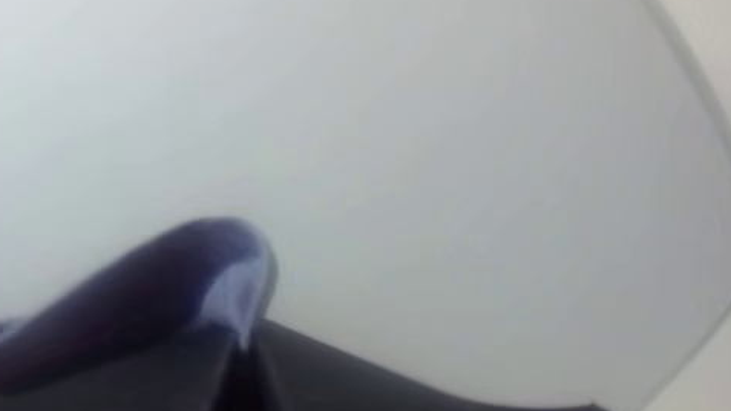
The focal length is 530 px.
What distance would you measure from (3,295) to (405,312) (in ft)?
1.932

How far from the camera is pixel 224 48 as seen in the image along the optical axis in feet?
2.170

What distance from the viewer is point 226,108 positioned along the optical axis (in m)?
0.666

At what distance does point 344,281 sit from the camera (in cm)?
69.8

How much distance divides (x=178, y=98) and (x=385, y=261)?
35.1 cm

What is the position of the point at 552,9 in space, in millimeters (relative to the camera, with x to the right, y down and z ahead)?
(287, -279, 707)

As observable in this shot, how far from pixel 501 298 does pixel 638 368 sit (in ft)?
0.972

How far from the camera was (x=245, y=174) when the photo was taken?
0.674 meters

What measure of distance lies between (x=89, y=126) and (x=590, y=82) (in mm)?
722

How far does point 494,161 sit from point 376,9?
259 millimetres

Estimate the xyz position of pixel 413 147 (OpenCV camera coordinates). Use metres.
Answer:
(0.064, -0.075, 0.696)

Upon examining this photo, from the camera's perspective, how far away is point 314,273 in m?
0.693

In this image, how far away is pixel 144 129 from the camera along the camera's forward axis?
2.147 feet

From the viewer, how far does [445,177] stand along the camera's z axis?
703 mm

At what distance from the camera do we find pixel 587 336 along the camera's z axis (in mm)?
741

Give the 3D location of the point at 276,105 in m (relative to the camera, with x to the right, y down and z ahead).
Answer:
(-0.114, -0.131, 0.674)

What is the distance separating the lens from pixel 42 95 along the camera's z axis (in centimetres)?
63.3

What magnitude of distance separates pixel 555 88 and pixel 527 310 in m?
0.315
